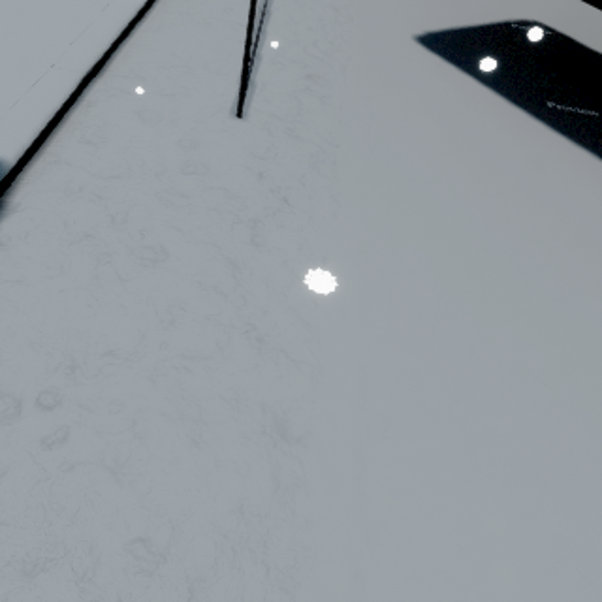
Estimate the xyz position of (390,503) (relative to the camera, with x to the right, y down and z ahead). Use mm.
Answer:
(482, 1093, 3513)

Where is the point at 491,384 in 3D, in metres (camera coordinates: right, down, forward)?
(1.27, 0.54, 4.22)

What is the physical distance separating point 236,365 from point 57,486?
121 centimetres

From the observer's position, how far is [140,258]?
13.9 feet

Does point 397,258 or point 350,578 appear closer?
point 350,578

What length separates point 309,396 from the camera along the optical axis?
3.85 metres

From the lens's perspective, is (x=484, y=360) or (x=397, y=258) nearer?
(x=484, y=360)

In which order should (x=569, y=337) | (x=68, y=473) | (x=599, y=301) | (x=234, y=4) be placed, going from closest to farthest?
(x=68, y=473) → (x=569, y=337) → (x=599, y=301) → (x=234, y=4)

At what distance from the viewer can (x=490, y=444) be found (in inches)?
154

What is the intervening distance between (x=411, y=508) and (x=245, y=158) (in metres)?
3.17

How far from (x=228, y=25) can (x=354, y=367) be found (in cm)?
511

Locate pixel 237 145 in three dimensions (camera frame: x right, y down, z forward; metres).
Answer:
(-0.58, -1.44, 5.37)

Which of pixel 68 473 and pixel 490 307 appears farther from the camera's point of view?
pixel 490 307

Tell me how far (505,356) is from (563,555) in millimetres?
1332

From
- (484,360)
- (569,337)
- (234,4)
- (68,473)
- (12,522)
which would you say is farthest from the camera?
(234,4)

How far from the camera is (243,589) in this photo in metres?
2.99

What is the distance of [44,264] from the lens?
13.2 feet

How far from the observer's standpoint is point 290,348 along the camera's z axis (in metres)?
4.01

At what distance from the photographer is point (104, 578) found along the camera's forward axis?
9.40 ft

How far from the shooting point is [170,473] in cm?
325

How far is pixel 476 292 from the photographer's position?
15.8ft

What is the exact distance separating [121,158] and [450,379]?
10.3ft

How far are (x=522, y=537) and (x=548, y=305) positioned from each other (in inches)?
77.0
